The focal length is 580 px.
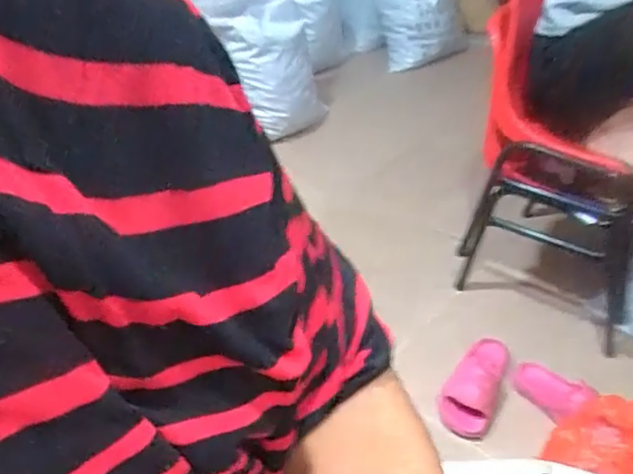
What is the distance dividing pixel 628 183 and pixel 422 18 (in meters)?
1.828

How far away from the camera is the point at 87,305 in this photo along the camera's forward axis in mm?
144

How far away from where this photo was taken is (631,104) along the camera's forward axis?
103.7 centimetres

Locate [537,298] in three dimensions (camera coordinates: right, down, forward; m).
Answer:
(0.513, 0.143, 1.335)

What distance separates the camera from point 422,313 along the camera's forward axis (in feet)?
4.749

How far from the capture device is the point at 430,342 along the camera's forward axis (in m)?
1.435

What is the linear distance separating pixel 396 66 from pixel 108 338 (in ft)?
9.164

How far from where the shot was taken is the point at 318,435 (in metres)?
0.268

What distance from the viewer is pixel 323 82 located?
257.7cm

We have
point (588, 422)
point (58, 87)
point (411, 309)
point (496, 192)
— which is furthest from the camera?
point (411, 309)

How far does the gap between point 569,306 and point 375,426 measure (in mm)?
1175

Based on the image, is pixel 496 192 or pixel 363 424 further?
pixel 496 192

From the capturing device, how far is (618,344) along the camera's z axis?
1.239 metres

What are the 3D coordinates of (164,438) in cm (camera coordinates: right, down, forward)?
(-4.6, 6.1, 17.6)

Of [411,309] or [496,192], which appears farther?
[411,309]

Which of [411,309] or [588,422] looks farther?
[411,309]

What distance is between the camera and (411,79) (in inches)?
110.70

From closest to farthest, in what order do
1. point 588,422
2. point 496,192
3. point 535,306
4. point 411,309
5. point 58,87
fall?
point 58,87, point 588,422, point 496,192, point 535,306, point 411,309

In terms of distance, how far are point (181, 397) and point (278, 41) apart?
180.1 centimetres

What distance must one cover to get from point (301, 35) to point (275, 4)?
0.560 meters

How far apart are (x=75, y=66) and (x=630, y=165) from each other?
3.599 feet

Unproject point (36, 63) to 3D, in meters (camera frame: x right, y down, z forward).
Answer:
(-0.064, -0.040, 0.135)

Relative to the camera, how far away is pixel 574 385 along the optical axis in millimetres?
1074
